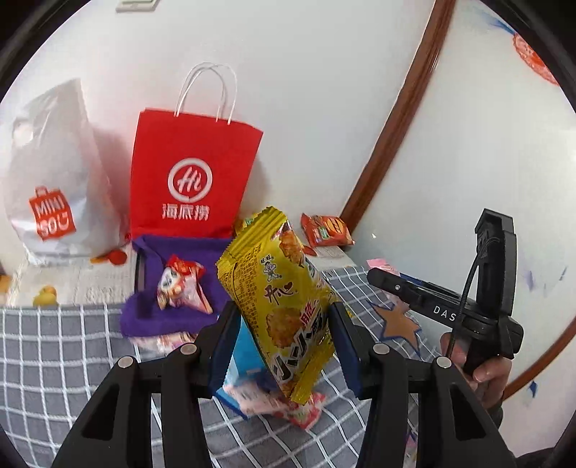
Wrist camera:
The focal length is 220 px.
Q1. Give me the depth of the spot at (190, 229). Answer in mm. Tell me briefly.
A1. Looks like 422 mm.

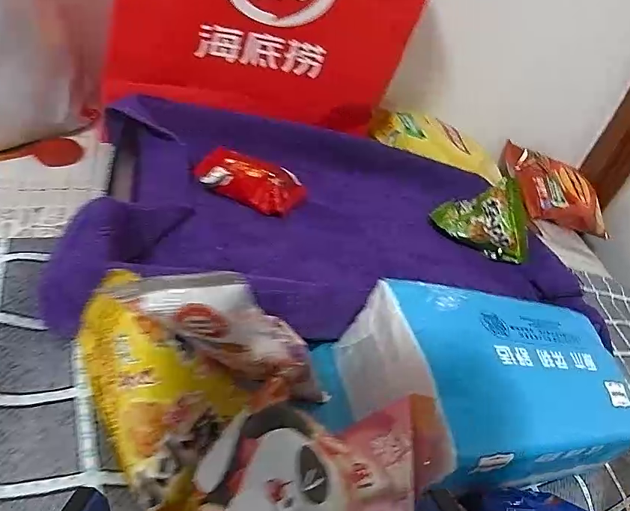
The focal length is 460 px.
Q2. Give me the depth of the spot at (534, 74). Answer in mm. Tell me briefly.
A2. Looks like 531 mm.

